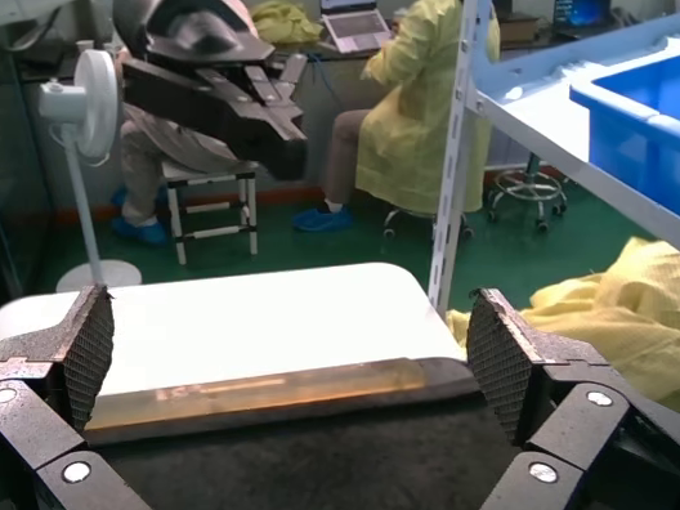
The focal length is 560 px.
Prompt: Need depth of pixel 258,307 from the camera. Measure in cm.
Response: 73.1 centimetres

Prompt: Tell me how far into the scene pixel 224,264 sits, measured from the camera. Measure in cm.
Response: 229.5 centimetres

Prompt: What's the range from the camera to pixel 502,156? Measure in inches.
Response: 118.3 inches

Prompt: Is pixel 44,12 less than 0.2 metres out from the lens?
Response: no

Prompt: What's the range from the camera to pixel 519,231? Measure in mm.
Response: 2714 millimetres

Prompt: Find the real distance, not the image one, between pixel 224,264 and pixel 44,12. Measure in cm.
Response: 181.2 centimetres

